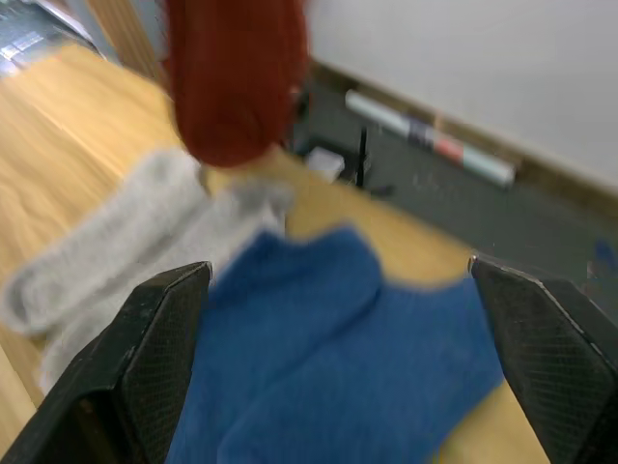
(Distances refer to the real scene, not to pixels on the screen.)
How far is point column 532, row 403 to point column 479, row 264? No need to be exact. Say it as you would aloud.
thirty-seven millimetres
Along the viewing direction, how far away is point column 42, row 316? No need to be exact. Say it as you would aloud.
two hundred sixty-five millimetres
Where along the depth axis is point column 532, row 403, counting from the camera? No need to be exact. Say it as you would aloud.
seventy-eight millimetres
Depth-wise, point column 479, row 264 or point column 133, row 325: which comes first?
point column 133, row 325
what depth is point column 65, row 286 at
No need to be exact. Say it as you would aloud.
two hundred seventy-seven millimetres
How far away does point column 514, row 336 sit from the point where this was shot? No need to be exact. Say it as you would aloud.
eighty-five millimetres
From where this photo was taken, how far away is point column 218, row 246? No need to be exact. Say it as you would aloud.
two hundred seventy-four millimetres
